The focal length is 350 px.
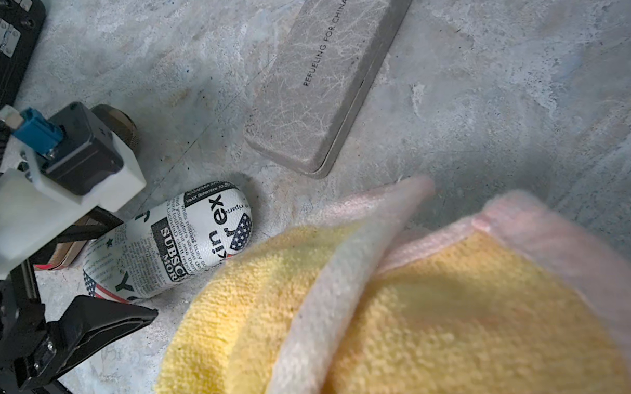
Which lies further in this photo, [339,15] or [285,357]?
[339,15]

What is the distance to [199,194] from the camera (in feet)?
0.888

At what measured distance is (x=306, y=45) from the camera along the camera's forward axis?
0.912 feet

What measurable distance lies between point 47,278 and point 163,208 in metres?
0.184

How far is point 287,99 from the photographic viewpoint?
0.268 m

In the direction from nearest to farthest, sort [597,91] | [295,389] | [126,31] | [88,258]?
[295,389] → [597,91] → [88,258] → [126,31]

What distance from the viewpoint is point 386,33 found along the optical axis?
0.279 metres

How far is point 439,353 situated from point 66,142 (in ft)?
0.631

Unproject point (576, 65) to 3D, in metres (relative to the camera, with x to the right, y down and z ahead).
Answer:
(0.167, -0.077, 0.259)

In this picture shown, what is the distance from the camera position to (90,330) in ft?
0.621

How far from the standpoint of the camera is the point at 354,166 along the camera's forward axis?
27.3 cm

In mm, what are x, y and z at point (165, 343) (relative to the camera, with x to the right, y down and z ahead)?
(-125, 114, 268)

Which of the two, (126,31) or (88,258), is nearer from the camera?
(88,258)

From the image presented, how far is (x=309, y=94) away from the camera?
265mm

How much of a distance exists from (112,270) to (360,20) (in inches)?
10.34

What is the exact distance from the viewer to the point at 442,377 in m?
0.072

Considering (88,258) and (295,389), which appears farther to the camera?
(88,258)

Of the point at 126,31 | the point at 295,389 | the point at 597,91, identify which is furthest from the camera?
the point at 126,31

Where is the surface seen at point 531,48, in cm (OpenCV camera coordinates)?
(14.5, -9.2, 26.9)

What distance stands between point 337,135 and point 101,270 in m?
0.216

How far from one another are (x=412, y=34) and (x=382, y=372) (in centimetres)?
27.5

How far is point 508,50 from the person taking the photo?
0.896 ft
